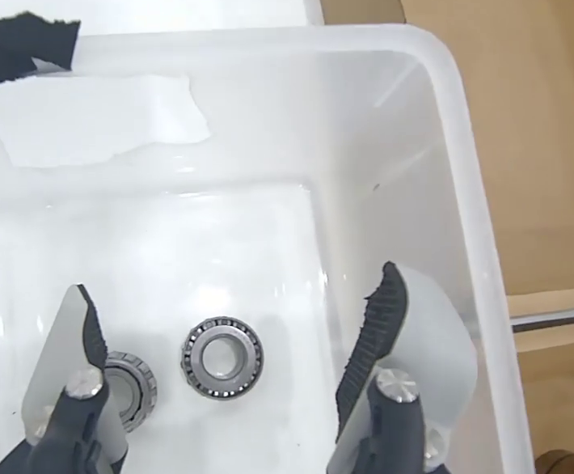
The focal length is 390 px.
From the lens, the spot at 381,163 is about 16.0 cm away.
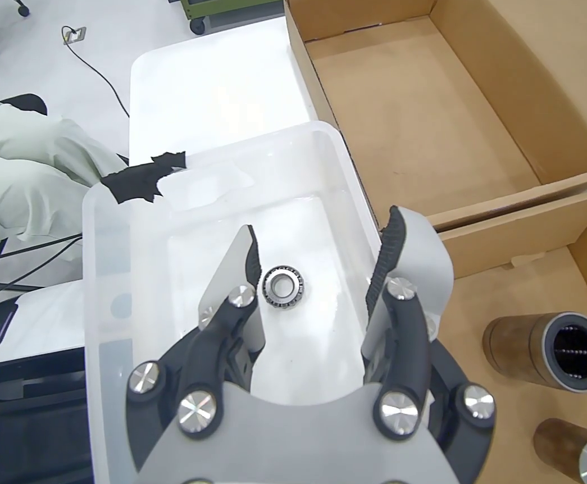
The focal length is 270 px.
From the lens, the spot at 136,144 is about 32.9 cm away.
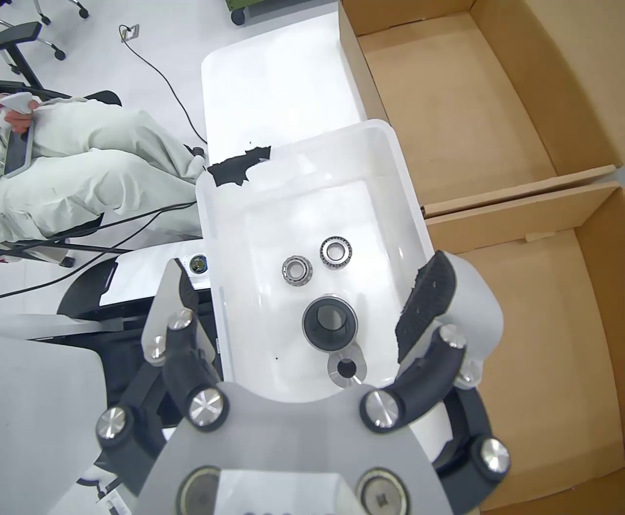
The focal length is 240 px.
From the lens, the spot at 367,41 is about 32.8 cm away.
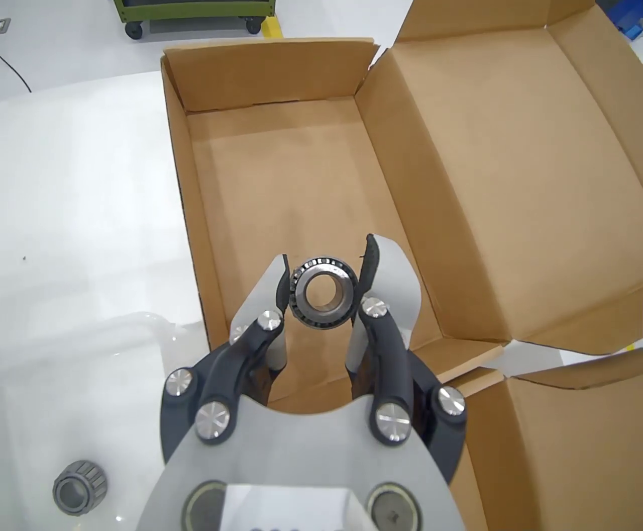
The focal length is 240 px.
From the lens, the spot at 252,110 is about 26.3 cm away.
